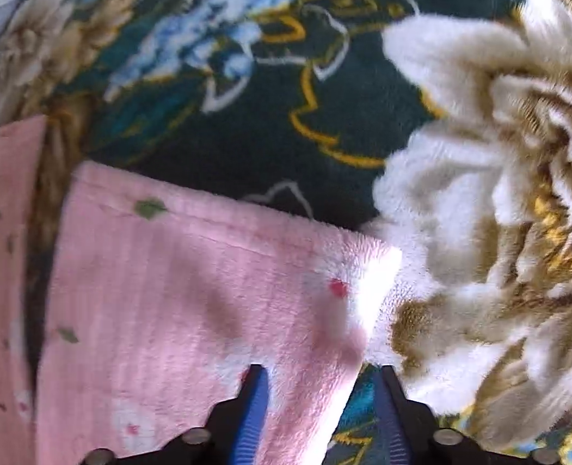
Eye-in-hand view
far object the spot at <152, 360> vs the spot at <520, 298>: The spot at <152, 360>.
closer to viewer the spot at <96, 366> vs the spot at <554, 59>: The spot at <554, 59>.
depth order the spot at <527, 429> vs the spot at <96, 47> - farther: The spot at <96, 47>.
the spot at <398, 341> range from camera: 12.7 cm.
